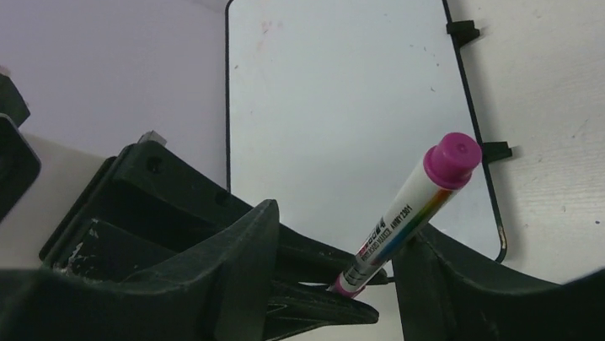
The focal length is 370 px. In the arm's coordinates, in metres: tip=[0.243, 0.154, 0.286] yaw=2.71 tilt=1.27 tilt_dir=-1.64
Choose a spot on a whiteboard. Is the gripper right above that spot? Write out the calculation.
Whiteboard: at (348, 94)
Where the gripper would land: (569, 227)
Error right in the picture ≈ -0.186 m
Error up in the picture ≈ 0.163 m
Picture right, in the arm's axes = (cos(yaw), sin(yaw)) = (cos(2.71), sin(2.71)) = (-0.908, 0.418)
Picture up, in the arm's axes = (-sin(yaw), cos(yaw)) = (-0.418, -0.908)
Move = error right × picture right + error up × picture up = -0.186 × (-0.908, 0.418) + 0.163 × (-0.418, -0.908) = (0.101, -0.226) m
Target = tip + move = (0.243, 0.154) + (0.101, -0.226) = (0.344, -0.072) m
Length of the move = √(0.101² + (-0.226)²) = 0.248 m
Lined up (within 0.02 m)? 0.248 ≥ 0.02, so no
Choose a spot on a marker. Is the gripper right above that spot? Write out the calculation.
Marker: at (440, 177)
Where the gripper would land: (569, 227)
Error right in the picture ≈ 0.067 m, after correcting for the viewing angle (in raw pixels, the point is left of the landing spot)
Error up in the picture ≈ -0.001 m
Picture right, in the arm's axes = (cos(yaw), sin(yaw)) = (cos(2.71), sin(2.71)) = (-0.908, 0.418)
Picture up, in the arm's axes = (-sin(yaw), cos(yaw)) = (-0.418, -0.908)
Move = error right × picture right + error up × picture up = 0.067 × (-0.908, 0.418) + (-0.001) × (-0.418, -0.908) = (-0.060, 0.029) m
Target = tip + move = (0.243, 0.154) + (-0.060, 0.029) = (0.183, 0.183) m
Length of the move = √((-0.060)² + 0.029²) = 0.067 m
Lined up (within 0.02 m)? 0.067 ≥ 0.02, so no
